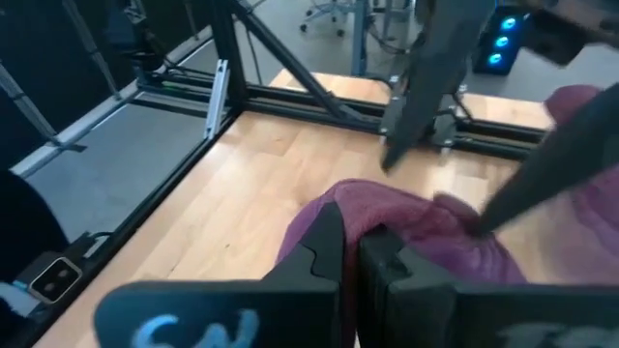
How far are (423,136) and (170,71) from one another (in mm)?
603

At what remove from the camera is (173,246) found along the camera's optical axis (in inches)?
17.08

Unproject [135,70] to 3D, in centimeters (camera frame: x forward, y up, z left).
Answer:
(72.2, 24.1, 40.2)

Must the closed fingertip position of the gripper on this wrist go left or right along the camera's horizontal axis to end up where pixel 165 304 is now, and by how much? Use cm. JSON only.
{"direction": "left", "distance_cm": 2.7}

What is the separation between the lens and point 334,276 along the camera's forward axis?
6.1cm

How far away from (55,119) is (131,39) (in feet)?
5.33

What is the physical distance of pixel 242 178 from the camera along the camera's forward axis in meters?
0.52

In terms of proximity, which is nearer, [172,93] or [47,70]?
[172,93]

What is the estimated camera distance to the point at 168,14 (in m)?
2.38

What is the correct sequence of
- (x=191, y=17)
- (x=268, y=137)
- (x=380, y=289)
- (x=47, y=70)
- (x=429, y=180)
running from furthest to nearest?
(x=191, y=17)
(x=47, y=70)
(x=268, y=137)
(x=429, y=180)
(x=380, y=289)

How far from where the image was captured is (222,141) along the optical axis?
0.60 metres

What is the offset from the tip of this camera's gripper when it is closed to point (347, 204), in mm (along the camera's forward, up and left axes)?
(-9, 9, -1)

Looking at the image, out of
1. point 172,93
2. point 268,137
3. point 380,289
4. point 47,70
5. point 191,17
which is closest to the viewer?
point 380,289

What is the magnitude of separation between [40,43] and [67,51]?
0.14m

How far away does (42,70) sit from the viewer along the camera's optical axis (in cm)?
171.9

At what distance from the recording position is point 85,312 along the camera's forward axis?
37.2 cm

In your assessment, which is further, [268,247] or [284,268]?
[268,247]

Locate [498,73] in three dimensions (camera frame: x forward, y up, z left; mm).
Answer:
(2085, 671, -1253)

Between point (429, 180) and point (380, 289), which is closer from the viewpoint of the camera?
point (380, 289)

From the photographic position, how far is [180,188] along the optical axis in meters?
0.51

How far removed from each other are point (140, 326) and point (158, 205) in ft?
1.65

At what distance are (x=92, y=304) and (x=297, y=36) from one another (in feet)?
8.78

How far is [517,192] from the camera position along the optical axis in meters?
0.10

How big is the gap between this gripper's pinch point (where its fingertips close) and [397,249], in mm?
39

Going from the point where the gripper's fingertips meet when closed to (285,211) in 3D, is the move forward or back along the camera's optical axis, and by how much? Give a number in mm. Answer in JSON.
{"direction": "forward", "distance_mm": 357}

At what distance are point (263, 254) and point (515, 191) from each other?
35.6cm

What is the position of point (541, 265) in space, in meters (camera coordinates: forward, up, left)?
(0.380, -0.110, -0.280)
